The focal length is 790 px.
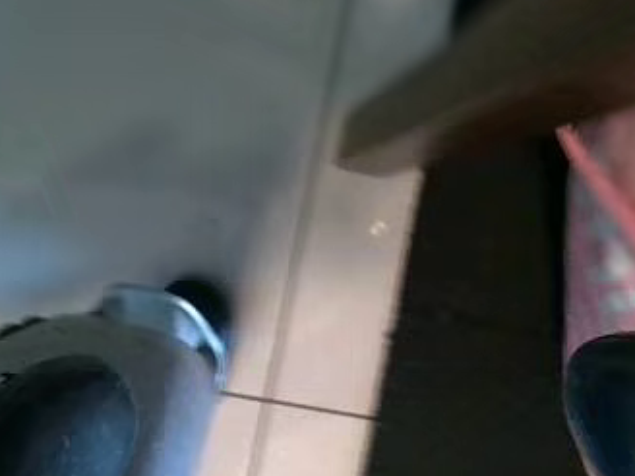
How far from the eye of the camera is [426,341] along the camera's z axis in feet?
2.265

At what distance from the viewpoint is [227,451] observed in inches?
24.60

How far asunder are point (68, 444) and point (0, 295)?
1.844 feet

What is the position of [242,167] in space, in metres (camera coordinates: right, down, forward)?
(-0.060, -0.056, 0.637)

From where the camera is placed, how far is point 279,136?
645 millimetres

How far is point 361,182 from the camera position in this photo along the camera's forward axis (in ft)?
2.143

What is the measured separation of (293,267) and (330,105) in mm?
137

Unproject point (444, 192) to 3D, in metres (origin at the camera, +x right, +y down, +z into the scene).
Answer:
(0.113, -0.040, 0.713)

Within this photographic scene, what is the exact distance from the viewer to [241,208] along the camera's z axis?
63.2 cm

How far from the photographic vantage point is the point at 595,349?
101 millimetres

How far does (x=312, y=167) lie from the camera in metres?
0.646

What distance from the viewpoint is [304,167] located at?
645 mm

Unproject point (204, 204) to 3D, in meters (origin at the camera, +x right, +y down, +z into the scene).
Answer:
(-0.091, -0.026, 0.628)

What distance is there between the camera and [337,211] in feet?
2.120

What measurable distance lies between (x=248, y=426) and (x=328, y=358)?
3.37 inches
